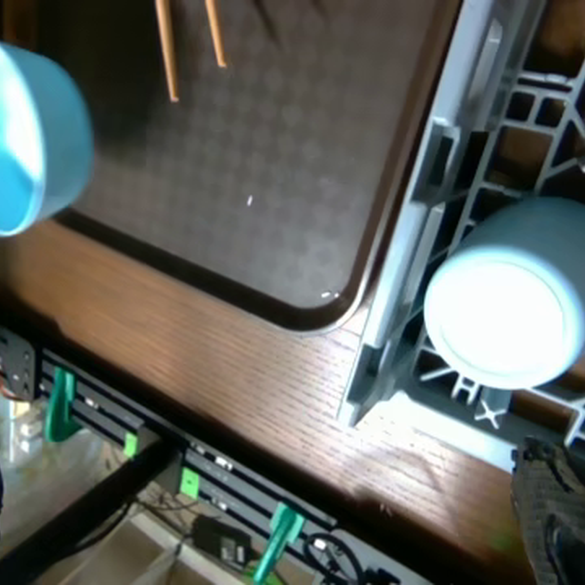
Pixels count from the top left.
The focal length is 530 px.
Q: Spin the picture a full turn in its own plane. Which side of the small light-blue cup seen at (25, 104) is the wooden chopstick seen at (173, 90) on then, left or right? Return JSON.
A: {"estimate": "right"}
Q: Which direction, left or right, should a viewer glance to move from the small light-blue cup seen at (25, 104) over to the wooden chopstick seen at (173, 90) in this picture? Return JSON.
A: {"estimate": "right"}
